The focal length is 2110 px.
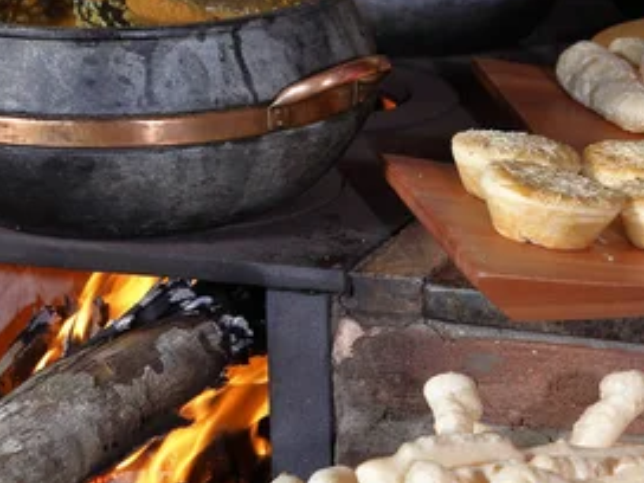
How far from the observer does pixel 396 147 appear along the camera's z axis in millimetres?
3139

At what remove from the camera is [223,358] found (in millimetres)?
2862

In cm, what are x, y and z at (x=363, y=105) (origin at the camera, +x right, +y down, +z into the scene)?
(6, -18, 284)

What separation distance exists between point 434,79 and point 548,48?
0.24m

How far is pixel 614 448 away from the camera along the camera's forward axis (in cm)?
203

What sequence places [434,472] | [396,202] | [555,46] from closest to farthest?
[434,472] → [396,202] → [555,46]

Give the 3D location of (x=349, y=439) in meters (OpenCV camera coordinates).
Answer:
(0.03, 0.25, 2.71)

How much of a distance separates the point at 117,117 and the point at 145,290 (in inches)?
25.1

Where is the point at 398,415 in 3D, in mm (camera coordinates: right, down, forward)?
(97, 221, 2681)

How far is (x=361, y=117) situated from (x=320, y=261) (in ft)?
0.85

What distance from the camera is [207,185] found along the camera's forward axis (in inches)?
108

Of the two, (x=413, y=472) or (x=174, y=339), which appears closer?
(x=413, y=472)

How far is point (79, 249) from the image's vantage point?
2778 mm

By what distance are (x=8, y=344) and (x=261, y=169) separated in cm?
78

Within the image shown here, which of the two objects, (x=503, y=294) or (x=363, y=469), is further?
(x=503, y=294)

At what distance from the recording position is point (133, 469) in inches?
120

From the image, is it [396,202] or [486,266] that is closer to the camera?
[486,266]

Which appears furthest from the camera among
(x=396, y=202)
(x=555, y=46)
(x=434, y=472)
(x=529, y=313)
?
(x=555, y=46)

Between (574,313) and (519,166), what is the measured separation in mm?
257

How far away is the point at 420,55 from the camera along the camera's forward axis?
11.8 feet

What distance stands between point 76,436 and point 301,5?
64 cm

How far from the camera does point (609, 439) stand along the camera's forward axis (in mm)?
2116

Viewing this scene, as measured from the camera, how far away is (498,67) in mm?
3226
